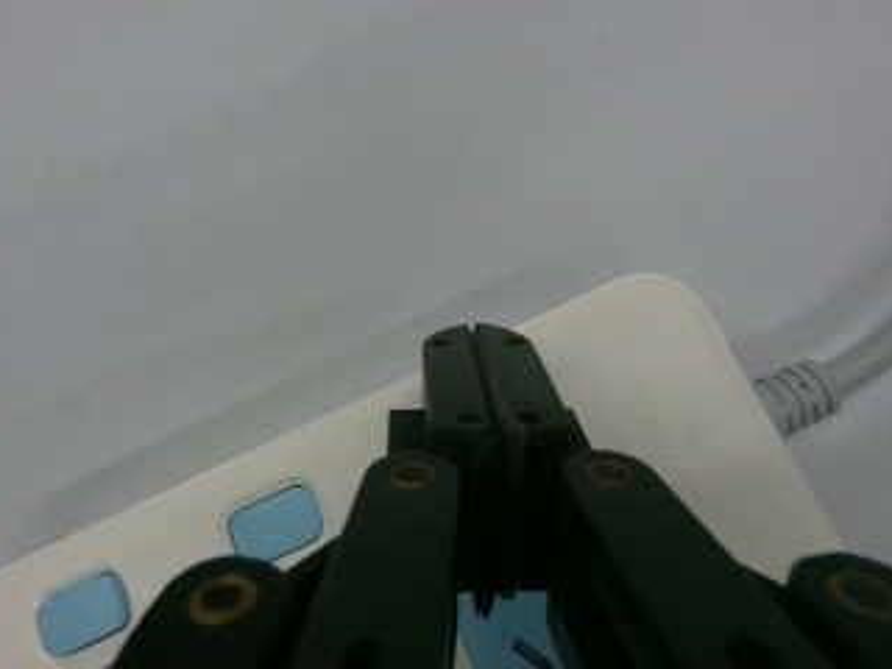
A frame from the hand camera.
Operator: Ignore everything else; how wide is the blue switch at (277, 525)?
Robot: 1.1 cm
Operator: Length of the blue switch at (277, 525) (longest side)?
Robot: 1.8 cm
Operator: distance camera the white plastic power strip at (631, 341)
Robot: 11.4 cm
Operator: Could you estimate how far the blue switch at (277, 525) is from the camera?
Robot: 11.6 cm
